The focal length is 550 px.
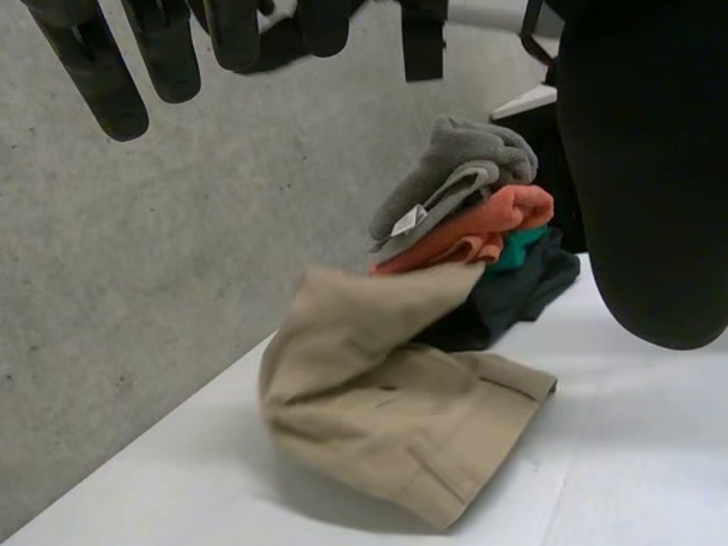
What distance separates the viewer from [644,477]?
37.4 cm

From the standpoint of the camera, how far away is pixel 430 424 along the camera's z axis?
0.421 m

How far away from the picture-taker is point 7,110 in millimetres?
623

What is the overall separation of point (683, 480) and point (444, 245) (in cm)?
34.1

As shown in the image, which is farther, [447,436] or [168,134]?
[168,134]

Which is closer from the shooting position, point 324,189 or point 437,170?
point 437,170

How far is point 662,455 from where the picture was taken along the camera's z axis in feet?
1.271

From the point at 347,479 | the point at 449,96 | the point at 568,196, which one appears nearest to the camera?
the point at 347,479

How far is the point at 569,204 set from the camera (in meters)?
1.814

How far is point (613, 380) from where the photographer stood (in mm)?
483

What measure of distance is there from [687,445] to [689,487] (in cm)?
4.2

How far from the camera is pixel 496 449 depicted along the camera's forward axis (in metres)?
0.411

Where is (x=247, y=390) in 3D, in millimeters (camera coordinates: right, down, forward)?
(-155, 156, 731)

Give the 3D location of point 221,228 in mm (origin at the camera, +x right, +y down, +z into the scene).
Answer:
(-224, -70, 862)

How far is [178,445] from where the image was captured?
2.118 feet

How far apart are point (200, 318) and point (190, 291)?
0.140 ft

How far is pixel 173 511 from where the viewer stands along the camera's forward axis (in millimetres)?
516

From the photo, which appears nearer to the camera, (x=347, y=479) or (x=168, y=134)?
(x=347, y=479)

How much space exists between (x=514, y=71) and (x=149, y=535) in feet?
6.373

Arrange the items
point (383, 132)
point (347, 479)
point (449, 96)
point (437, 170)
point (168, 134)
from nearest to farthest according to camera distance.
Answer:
point (347, 479) < point (437, 170) < point (168, 134) < point (383, 132) < point (449, 96)

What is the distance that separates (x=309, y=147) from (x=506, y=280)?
21.69 inches

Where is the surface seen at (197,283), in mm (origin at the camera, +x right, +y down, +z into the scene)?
(-247, 16, 814)

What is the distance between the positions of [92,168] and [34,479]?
381mm
